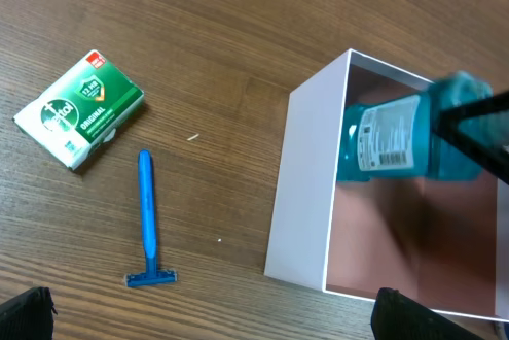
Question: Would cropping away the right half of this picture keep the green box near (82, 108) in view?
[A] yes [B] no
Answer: [A]

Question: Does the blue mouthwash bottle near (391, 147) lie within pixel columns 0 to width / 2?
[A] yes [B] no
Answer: [B]

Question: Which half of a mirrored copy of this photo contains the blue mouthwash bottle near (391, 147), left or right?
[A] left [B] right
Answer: [A]

